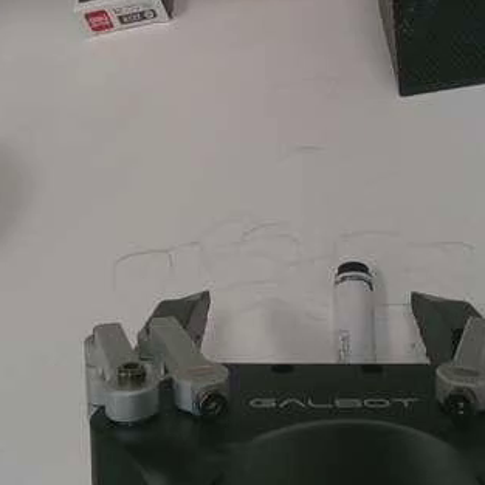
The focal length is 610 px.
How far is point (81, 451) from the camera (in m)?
0.234
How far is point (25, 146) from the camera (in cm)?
34.6
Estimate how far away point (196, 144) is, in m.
0.318
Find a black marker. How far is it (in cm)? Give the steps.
Location: (352, 315)
Edges: (334, 312), (375, 311)
Apparent size = √((375 − 334)² + (312 − 311)²) = 41 px
Physical size ≈ 1.6 cm
Distance from the camera = focal length × physical size ÷ apparent size = 610 × 1.6 ÷ 41 = 23.8 cm
